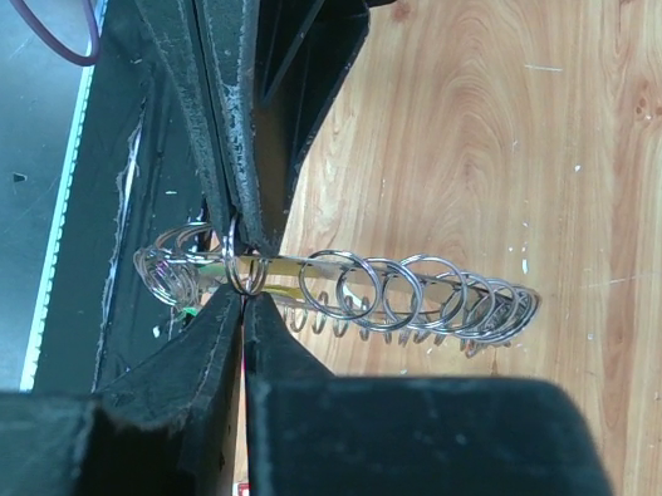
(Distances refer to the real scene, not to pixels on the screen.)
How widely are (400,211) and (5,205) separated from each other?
0.323m

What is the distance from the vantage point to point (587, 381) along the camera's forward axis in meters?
0.338

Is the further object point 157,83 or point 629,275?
point 157,83

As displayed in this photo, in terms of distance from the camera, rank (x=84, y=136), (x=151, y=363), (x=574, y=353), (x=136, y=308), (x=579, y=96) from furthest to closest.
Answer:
(x=84, y=136) > (x=136, y=308) > (x=579, y=96) > (x=574, y=353) > (x=151, y=363)

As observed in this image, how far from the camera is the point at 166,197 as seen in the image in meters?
0.401

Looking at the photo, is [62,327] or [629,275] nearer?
[629,275]

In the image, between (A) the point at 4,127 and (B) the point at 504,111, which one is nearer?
(B) the point at 504,111

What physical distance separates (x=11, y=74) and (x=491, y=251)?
1.384 feet

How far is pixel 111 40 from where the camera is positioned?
0.428m

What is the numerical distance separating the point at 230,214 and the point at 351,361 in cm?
24.8

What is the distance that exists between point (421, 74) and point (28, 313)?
0.350 metres

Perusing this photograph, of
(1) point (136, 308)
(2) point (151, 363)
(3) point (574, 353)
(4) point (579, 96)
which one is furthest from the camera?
(1) point (136, 308)

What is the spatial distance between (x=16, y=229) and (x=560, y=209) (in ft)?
1.334

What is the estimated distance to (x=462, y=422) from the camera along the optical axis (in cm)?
3.4

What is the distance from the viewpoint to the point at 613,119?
0.358 metres

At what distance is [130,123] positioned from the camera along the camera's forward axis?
41.3 centimetres

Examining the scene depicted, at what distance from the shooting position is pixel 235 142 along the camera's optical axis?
121mm

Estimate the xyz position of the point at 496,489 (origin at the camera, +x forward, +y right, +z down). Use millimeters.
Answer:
(32, 9, 14)

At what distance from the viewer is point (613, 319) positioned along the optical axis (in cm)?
34.1

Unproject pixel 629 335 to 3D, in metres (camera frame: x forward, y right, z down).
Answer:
(0.338, 0.173, 0.051)

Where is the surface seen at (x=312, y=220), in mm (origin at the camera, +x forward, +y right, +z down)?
(380, -15, -20)

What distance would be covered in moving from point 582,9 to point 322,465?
1.362 feet

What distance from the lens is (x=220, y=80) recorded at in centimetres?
11.7
